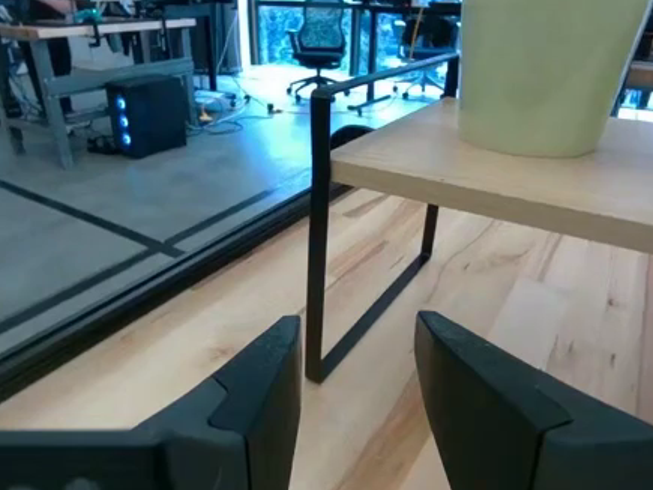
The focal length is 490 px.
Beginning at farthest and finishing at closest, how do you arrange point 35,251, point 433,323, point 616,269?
point 35,251, point 616,269, point 433,323

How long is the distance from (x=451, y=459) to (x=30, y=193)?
3.16 m

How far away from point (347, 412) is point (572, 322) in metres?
0.20

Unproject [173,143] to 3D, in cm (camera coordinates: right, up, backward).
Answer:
(-108.3, 71.6, -340.4)

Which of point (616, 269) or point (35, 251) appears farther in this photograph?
point (35, 251)

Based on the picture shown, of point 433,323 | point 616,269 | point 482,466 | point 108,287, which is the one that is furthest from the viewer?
point 108,287

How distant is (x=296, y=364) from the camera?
8.8 cm

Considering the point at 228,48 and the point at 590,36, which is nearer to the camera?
the point at 590,36

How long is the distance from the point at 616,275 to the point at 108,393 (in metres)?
0.42

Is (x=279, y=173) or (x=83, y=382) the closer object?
(x=83, y=382)

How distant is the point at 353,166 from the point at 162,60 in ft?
11.88

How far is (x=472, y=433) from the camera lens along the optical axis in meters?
0.08

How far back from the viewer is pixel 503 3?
0.770 ft

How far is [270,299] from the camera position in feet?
1.30

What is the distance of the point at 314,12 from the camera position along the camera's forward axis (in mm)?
4737

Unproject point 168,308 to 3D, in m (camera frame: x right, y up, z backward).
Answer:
(-0.125, -0.051, -0.381)

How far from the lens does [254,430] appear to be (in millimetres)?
61

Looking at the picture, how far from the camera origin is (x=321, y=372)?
0.32 metres

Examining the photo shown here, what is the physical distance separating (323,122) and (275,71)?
5351 millimetres

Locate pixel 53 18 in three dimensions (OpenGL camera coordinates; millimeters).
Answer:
(-1671, 1382, -2906)

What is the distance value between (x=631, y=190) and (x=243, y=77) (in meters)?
5.31

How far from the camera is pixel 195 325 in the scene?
1.190 feet

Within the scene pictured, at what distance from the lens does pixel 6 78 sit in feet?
10.27
